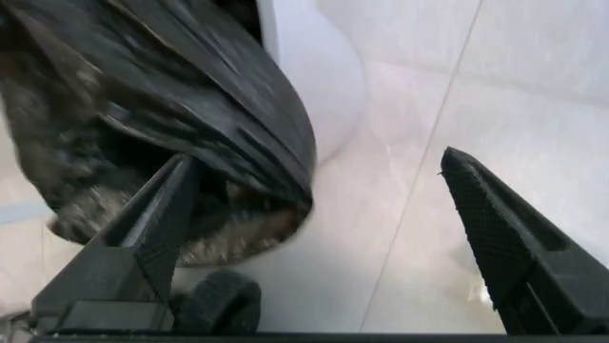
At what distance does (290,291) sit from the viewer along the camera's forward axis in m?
0.548

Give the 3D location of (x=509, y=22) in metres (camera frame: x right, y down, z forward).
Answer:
(0.261, -0.188, 0.380)

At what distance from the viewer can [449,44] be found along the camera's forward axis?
40.0cm

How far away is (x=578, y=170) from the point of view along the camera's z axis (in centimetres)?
36.6

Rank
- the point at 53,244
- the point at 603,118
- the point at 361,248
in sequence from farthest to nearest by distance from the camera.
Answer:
the point at 53,244, the point at 361,248, the point at 603,118

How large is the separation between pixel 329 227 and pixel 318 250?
0.152ft

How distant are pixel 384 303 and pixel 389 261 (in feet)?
0.224

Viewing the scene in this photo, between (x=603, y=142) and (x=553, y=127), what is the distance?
0.053m

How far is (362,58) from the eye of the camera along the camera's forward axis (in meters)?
0.429

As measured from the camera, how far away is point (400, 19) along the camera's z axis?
1.333 feet

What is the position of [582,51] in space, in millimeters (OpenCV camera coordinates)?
(331, -141, 355)

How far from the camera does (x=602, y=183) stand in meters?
0.358

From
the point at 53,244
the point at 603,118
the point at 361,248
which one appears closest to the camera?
the point at 603,118

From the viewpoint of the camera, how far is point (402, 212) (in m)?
0.458

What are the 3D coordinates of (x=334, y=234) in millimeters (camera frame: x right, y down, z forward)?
(53, 104, 507)

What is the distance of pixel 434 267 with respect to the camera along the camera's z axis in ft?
1.458

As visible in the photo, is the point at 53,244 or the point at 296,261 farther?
the point at 53,244

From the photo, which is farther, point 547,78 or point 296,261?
point 296,261

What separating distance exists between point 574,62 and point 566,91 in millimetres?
35

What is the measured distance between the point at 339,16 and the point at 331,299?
441mm

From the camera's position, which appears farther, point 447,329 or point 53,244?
point 53,244

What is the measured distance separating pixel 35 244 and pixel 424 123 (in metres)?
1.197

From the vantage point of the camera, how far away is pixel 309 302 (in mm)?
534
